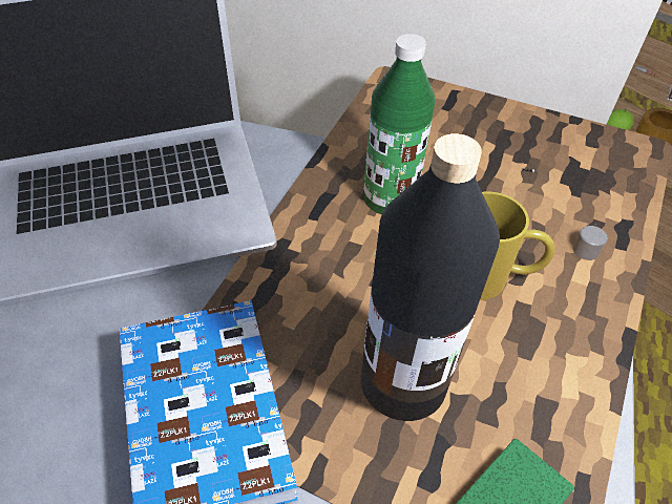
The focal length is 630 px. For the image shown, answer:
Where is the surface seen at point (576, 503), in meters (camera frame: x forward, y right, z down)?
(0.580, 0.215, 0.225)

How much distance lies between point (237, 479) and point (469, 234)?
296 millimetres

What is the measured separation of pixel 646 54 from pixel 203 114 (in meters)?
1.278

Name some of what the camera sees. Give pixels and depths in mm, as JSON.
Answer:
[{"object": "bottle", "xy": [427, 282], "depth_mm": 452}, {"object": "laptop", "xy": [101, 140], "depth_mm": 839}, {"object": "cylinder", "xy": [590, 243], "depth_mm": 740}, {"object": "book", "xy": [203, 412], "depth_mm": 585}]

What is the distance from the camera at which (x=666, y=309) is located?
1864mm

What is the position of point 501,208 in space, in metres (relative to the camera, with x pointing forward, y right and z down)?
(0.696, 0.178, -0.047)

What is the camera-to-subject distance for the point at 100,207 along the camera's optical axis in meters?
0.777

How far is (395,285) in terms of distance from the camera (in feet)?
1.554

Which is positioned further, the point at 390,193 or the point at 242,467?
the point at 390,193

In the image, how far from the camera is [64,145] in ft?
2.717

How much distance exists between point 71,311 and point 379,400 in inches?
14.07

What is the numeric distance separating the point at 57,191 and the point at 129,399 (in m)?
0.339

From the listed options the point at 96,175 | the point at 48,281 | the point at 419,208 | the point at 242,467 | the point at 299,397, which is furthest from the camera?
the point at 96,175

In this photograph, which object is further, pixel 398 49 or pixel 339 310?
pixel 339 310

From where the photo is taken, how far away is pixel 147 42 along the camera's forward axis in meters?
0.782

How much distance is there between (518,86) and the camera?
44.33 inches

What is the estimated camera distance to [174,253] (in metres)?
0.734

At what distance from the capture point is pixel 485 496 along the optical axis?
551 mm
